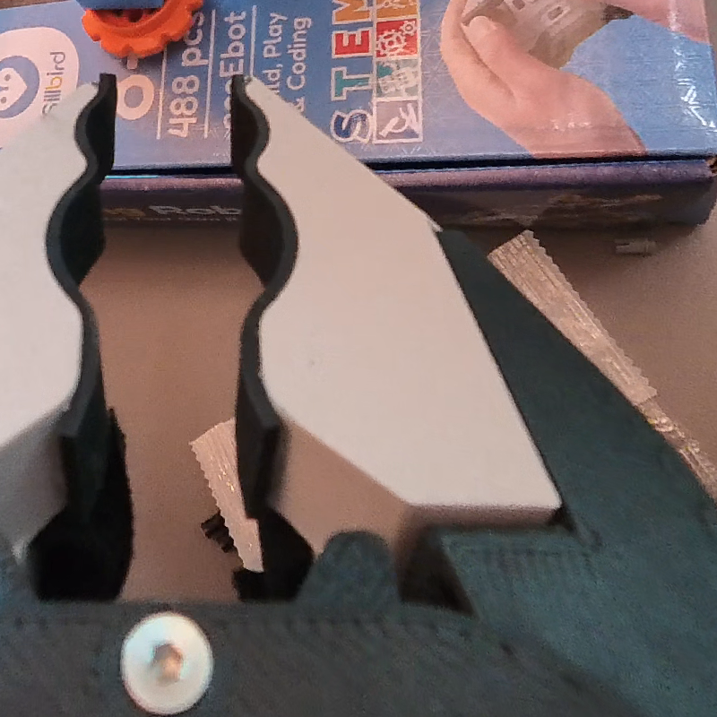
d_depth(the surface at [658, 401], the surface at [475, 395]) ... 157 millimetres
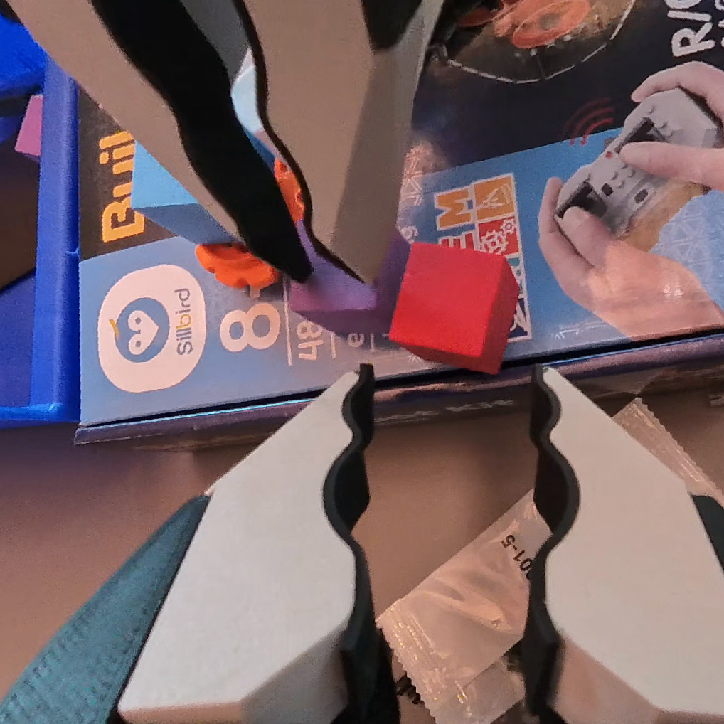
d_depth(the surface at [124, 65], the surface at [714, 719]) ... 57 millimetres
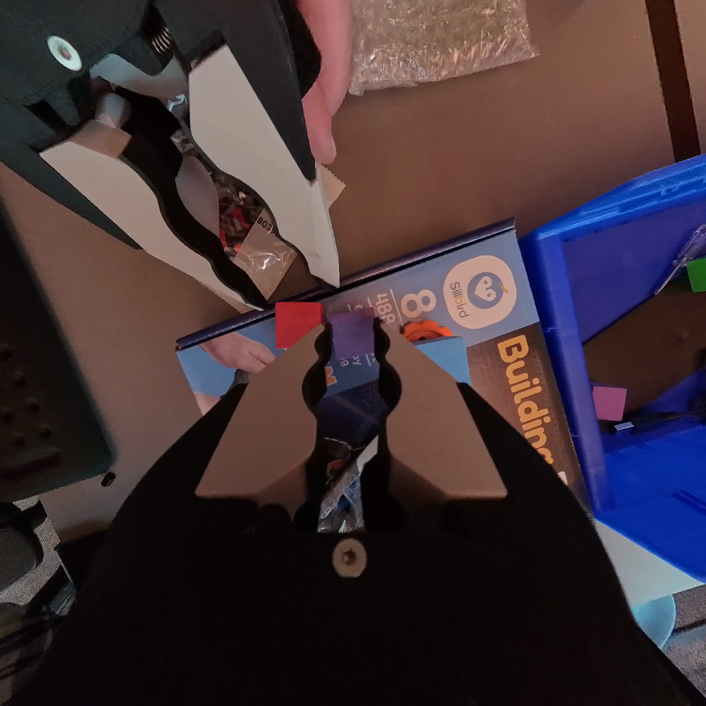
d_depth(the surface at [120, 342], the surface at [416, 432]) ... 163 millimetres
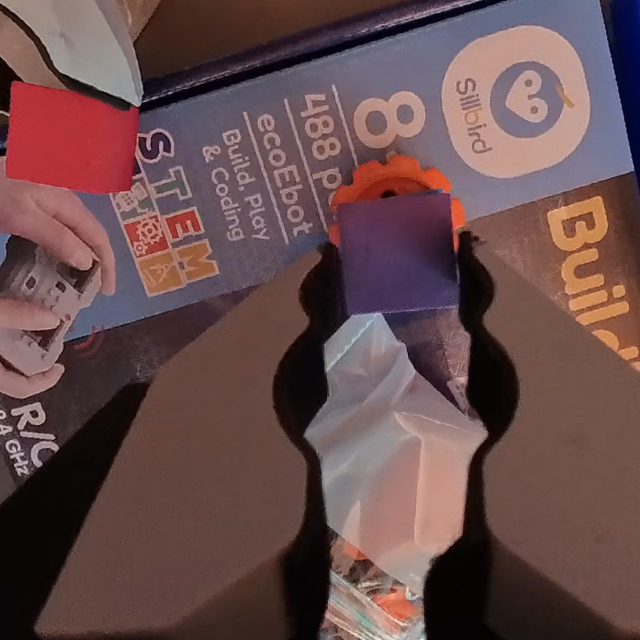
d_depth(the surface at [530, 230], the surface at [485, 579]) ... 130 millimetres
